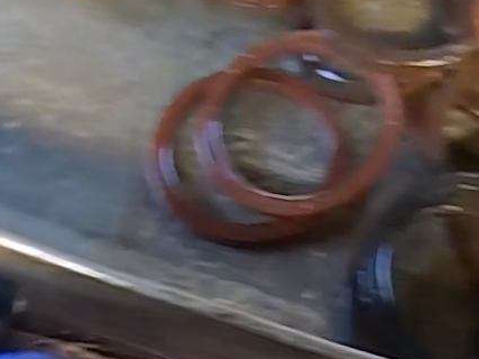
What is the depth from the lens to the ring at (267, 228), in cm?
53.5
